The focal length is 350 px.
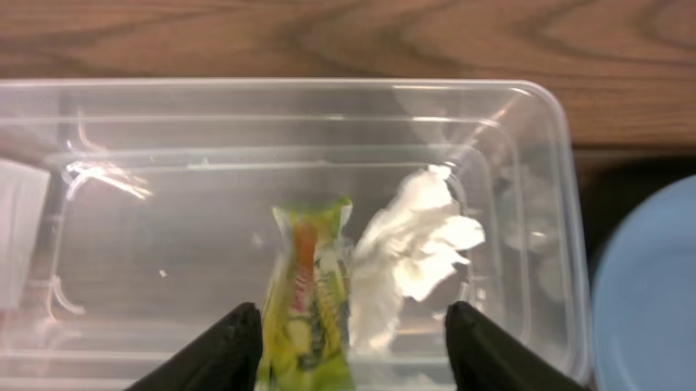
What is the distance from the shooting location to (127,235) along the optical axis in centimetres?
24.9

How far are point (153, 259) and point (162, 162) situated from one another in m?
0.07

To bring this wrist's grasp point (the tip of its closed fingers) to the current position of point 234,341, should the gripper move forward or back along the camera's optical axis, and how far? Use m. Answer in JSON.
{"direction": "back", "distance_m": 0.018}

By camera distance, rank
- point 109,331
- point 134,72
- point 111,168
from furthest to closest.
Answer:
point 134,72
point 111,168
point 109,331

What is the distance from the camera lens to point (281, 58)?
0.935ft

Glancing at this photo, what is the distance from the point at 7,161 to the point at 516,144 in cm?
29.5

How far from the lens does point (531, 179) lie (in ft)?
0.54

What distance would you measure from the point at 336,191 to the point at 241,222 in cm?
7.0

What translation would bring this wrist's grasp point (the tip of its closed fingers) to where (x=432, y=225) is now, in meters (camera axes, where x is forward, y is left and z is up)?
(0.112, -0.049, 0.017)

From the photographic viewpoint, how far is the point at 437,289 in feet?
0.77

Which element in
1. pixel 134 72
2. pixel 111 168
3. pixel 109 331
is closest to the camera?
pixel 109 331

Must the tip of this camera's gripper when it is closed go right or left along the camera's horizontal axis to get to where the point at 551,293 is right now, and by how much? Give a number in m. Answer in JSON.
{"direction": "right", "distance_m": 0.085}

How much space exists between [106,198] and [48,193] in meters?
0.03

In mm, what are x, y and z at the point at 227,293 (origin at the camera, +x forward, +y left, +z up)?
(239, 83, -66)

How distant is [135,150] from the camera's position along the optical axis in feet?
0.83

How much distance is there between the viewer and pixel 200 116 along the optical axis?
227 millimetres

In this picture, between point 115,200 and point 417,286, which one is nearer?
point 417,286

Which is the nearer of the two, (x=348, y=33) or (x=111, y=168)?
(x=111, y=168)

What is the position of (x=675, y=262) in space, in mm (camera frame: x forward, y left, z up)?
(239, -222, -45)

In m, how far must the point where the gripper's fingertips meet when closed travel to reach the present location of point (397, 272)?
0.12

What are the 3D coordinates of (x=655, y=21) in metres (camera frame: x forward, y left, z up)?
(0.284, -0.247, 0.142)

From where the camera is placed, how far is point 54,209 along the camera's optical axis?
0.25m

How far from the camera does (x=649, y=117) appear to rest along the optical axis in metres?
0.27

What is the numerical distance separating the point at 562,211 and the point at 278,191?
17.7 centimetres

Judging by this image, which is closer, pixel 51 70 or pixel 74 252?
pixel 74 252

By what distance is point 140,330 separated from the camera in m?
0.23

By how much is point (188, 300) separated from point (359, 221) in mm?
128
